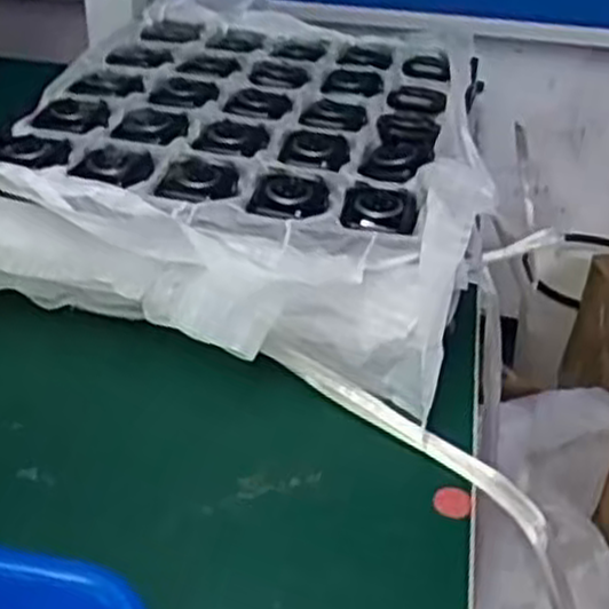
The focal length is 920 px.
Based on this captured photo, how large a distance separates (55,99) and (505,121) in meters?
0.660

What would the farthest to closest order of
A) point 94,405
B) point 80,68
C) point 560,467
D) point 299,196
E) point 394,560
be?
point 560,467
point 80,68
point 299,196
point 94,405
point 394,560

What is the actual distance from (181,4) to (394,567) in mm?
459

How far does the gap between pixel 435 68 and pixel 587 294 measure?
428 mm

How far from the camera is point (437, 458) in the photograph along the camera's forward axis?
41.3 cm

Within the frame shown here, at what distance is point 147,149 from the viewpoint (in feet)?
1.662

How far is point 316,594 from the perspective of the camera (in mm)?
357

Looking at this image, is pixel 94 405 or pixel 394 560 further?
pixel 94 405

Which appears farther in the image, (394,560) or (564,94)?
(564,94)

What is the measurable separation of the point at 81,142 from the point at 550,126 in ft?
2.321

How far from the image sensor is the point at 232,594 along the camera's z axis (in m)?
0.354

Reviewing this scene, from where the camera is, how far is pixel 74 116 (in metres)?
0.538

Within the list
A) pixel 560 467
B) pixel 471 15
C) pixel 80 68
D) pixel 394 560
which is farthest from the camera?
pixel 471 15

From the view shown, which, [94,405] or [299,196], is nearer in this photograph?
[94,405]

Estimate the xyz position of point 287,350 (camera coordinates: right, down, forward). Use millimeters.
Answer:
(-8, 23, 451)

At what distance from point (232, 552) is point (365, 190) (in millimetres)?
203

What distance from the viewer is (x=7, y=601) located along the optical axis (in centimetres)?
30.9

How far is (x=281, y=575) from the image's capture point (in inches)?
14.34

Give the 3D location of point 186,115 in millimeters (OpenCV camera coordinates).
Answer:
(-70, -112, 542)

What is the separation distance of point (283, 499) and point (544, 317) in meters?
0.833

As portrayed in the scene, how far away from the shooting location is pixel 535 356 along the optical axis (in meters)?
1.195

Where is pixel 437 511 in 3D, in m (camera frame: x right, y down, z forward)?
(0.057, 0.089, 0.392)

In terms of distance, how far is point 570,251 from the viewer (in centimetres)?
120.0
